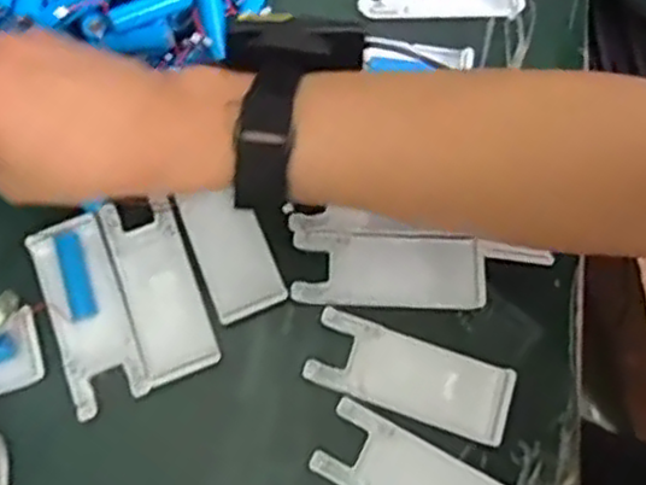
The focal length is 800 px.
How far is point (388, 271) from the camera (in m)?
0.435
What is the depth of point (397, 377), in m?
0.415
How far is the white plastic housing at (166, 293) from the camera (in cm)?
44.6
